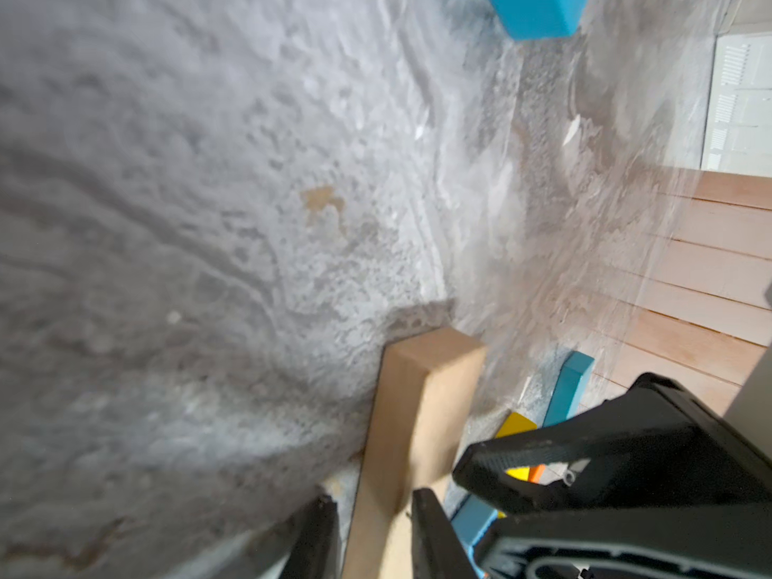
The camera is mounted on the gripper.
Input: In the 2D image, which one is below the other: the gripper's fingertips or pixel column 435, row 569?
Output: pixel column 435, row 569
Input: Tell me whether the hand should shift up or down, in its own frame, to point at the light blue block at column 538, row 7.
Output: up
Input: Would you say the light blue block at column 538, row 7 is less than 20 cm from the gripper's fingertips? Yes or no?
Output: yes
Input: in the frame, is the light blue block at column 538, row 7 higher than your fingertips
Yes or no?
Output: yes
